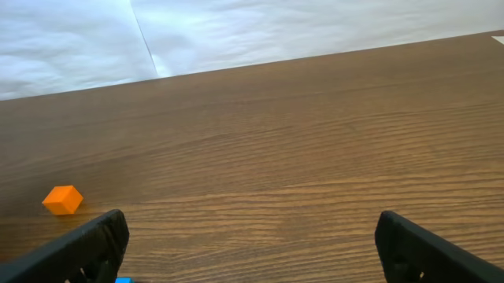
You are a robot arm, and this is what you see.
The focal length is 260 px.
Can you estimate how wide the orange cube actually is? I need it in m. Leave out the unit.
0.039

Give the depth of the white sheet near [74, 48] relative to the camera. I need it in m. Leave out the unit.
0.584

